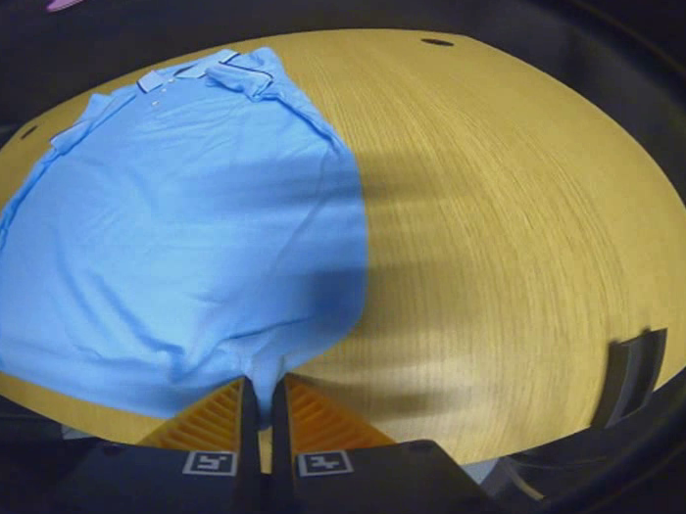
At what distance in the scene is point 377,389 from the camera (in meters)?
0.148

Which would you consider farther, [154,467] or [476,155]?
[476,155]

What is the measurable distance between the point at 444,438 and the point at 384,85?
1.139 ft

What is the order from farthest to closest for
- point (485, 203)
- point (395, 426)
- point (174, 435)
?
point (485, 203) → point (395, 426) → point (174, 435)

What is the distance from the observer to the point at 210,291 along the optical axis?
0.542 ft

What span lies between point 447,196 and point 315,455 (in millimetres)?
192

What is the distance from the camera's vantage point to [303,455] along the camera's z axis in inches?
2.67

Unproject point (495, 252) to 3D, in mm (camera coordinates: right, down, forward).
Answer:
(108, -6, 182)

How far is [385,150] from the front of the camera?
0.215 metres

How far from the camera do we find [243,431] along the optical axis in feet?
0.277

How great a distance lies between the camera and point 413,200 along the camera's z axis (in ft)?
0.642

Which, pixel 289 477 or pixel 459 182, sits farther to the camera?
pixel 459 182

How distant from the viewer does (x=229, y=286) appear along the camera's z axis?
0.167m

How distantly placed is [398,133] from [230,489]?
26.6 cm

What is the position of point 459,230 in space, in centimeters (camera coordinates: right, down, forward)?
(8.0, -2.1, 18.7)

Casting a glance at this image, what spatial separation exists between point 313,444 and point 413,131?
0.253m

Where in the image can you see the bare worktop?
(515, 223)

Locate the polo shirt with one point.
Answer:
(182, 233)

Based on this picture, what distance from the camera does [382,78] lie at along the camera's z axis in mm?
267
